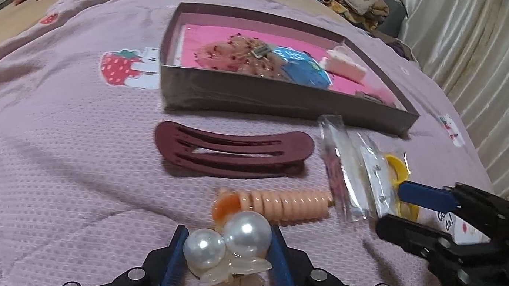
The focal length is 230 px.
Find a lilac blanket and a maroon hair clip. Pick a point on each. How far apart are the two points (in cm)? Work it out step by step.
Lilac blanket: pixel (48, 147), depth ≈ 13.1 cm
Maroon hair clip: pixel (211, 154), depth ≈ 14.7 cm
Gap across the image ≈ 12.2 cm
Depth gap = 14.7 - 13.1 = 1.6 cm
Straight-line distance = sqrt(gap across the image^2 + depth gap^2) = sqrt(12.2^2 + 1.6^2) = 12.3 cm
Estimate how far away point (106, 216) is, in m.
0.117
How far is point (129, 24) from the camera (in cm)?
25.6
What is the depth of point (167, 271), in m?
0.080
